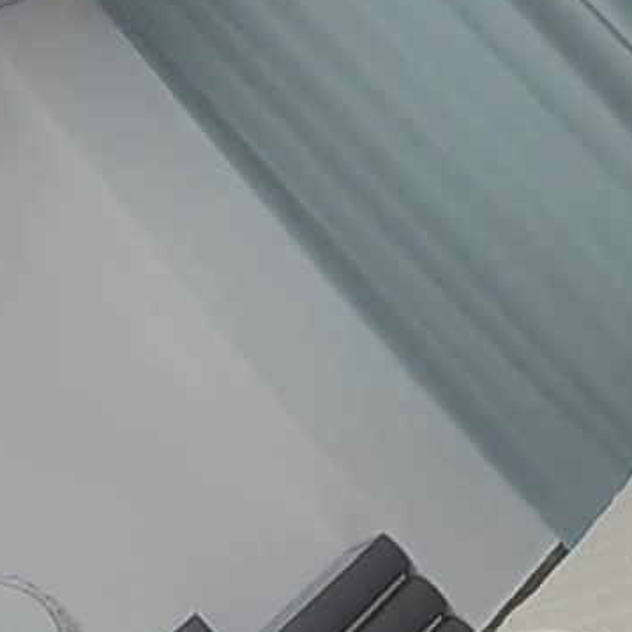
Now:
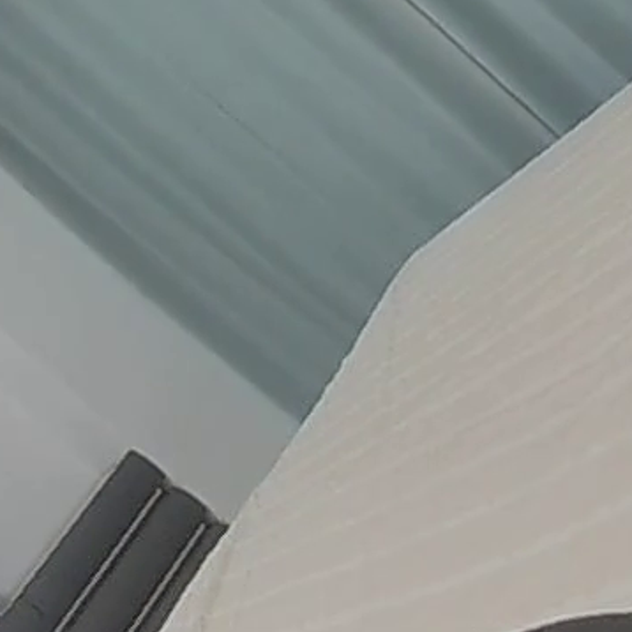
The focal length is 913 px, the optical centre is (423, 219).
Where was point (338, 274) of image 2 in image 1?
[612, 395]
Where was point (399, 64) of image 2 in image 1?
out of view
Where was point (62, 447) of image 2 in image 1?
[317, 519]
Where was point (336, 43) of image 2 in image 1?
out of view
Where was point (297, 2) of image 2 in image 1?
[605, 129]
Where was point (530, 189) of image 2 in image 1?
out of view
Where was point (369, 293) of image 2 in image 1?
out of view
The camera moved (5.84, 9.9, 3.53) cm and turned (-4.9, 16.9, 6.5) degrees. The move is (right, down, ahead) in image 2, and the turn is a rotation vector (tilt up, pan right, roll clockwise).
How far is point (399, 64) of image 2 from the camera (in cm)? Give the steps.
In image 1: out of view, so can't triangulate
Depth ≈ 210.8 cm
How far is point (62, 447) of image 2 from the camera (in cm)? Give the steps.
In image 1: (317, 519)
Lens distortion: too large to triangulate
Depth ≈ 301.5 cm
